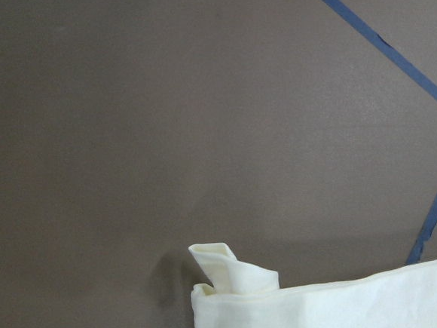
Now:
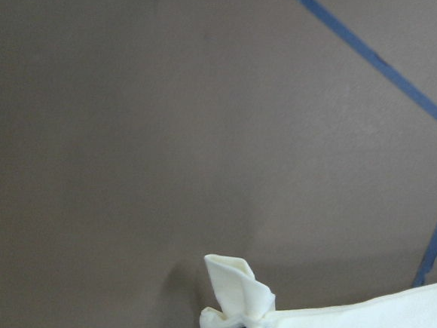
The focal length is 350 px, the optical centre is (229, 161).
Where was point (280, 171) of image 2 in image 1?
[288, 141]
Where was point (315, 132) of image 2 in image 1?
[321, 106]
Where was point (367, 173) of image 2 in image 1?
[369, 146]
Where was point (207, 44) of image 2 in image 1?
[220, 22]
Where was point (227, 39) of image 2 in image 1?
[239, 18]
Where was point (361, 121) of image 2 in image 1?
[364, 97]
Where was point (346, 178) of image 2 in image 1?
[350, 150]
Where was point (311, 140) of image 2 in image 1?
[317, 114]
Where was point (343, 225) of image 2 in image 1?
[347, 194]
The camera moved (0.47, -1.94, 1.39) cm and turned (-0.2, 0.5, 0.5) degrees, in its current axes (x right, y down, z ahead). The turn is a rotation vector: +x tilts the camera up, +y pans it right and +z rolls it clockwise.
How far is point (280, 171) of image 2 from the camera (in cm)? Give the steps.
In image 1: (288, 141)
Lens distortion: small
Without the rotation = (288, 141) rotated by (0.2, -0.5, -0.5) degrees = (285, 139)
Parallax in y = 139 - 171 = -32 px
Pixels from centre = 139 - 161 = -22 px
Depth = (focal length * move down - pixels from centre * move ahead) / parallax = (350 * (-1.94) - (-22) * 1.39) / (-32) = (-679 - (-30.58)) / (-32) = -648.42 / (-32) = 20.3 cm
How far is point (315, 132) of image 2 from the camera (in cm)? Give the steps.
In image 1: (321, 106)
Lens distortion: small
Without the rotation = (321, 106) rotated by (0.2, -0.5, -0.5) degrees = (317, 104)
Parallax in y = 104 - 132 = -28 px
Pixels from centre = 104 - 161 = -57 px
Depth = (focal length * move down - pixels from centre * move ahead) / parallax = (350 * (-1.94) - (-57) * 1.39) / (-28) = (-679 - (-79.23)) / (-28) = -599.77 / (-28) = 21.4 cm
